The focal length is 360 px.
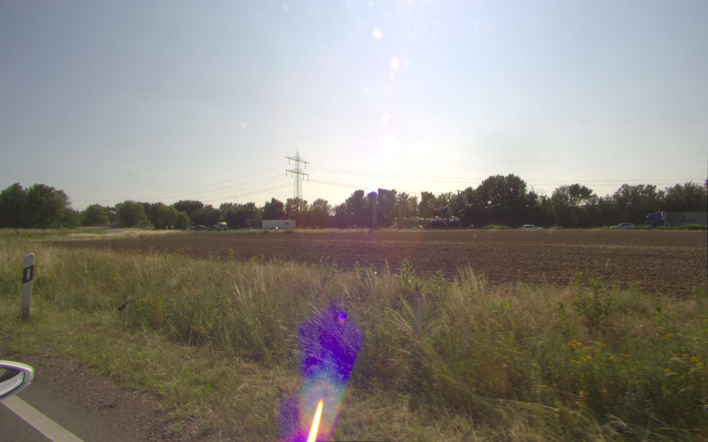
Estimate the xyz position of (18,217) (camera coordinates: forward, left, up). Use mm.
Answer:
(77397, 71790, 2104)

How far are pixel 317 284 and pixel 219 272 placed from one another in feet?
10.4

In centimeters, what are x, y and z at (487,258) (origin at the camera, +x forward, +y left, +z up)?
(1336, -490, -108)

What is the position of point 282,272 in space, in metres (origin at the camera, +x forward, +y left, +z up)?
(7.67, 1.52, -0.91)

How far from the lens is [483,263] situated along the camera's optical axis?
11.7 meters

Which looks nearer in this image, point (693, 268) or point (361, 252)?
point (693, 268)

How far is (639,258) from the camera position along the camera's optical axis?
40.7ft

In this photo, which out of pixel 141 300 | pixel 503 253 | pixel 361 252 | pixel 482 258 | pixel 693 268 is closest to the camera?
pixel 141 300

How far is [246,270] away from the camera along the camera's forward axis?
8.39 meters

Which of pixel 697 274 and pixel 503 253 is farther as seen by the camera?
pixel 503 253

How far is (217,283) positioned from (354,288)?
321 centimetres

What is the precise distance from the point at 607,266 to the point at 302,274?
903 centimetres

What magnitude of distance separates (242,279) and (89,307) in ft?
11.7

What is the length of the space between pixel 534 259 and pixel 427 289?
26.2ft

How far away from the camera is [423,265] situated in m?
11.4

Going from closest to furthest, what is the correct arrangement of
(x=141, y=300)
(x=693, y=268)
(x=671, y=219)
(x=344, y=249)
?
(x=141, y=300) < (x=693, y=268) < (x=344, y=249) < (x=671, y=219)

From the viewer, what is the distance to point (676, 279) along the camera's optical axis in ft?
27.5

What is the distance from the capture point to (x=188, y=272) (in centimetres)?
901

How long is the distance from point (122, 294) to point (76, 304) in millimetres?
945

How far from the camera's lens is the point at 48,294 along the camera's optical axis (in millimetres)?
9303

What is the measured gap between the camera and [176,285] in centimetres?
815

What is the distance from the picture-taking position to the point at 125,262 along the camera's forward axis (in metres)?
11.1

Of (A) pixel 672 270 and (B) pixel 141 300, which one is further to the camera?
(A) pixel 672 270
